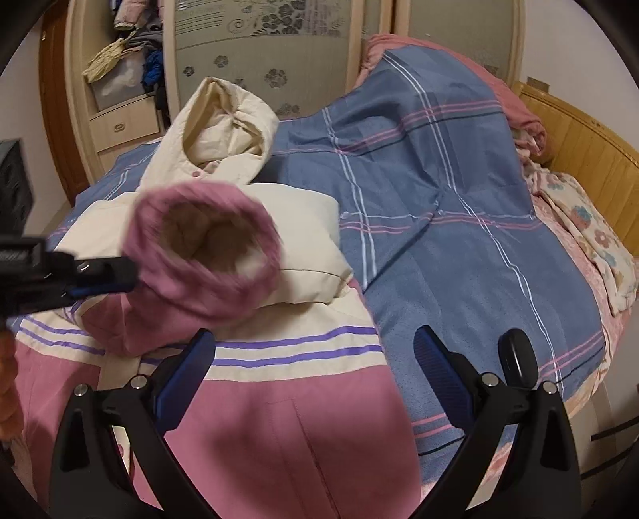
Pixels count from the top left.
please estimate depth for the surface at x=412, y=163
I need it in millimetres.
546 millimetres.
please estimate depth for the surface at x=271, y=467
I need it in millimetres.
131 millimetres.
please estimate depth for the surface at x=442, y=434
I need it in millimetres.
163 millimetres.
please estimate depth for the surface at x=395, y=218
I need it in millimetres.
412 millimetres.
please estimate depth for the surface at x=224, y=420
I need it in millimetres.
157 millimetres.
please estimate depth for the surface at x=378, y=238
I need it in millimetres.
368 millimetres.
